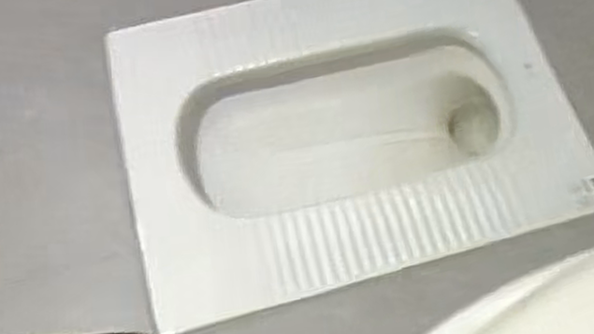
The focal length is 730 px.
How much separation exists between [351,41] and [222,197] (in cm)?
28.9

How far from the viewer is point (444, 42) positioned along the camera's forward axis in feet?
3.51

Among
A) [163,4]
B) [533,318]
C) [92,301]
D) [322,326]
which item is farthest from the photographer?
[163,4]

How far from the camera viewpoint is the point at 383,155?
1088 millimetres

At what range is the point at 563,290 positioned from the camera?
0.42 m

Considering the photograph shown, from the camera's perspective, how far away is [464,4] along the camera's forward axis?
1063 mm

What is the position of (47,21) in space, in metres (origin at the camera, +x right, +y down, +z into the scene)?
(-0.404, -0.236, 1.210)

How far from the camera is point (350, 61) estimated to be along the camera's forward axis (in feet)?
3.48

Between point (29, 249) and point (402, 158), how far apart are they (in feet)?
1.77

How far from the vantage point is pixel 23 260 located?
1.03 metres

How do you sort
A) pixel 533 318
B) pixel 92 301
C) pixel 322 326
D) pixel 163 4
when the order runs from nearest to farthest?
pixel 533 318 → pixel 322 326 → pixel 92 301 → pixel 163 4

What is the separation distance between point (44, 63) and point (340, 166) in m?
0.53

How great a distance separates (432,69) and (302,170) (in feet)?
0.81

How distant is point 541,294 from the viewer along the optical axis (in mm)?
424

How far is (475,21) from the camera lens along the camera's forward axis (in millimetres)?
1048

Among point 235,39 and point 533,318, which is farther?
point 235,39

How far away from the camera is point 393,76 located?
1081mm

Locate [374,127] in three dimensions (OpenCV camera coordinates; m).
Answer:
(0.116, -0.058, 1.081)

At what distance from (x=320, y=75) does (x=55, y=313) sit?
19.14 inches

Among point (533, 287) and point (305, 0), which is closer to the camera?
point (533, 287)

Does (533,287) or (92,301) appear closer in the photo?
(533,287)

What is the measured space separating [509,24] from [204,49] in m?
0.44

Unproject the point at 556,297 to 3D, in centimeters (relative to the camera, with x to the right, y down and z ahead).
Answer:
(15.1, 7.6, 42.0)
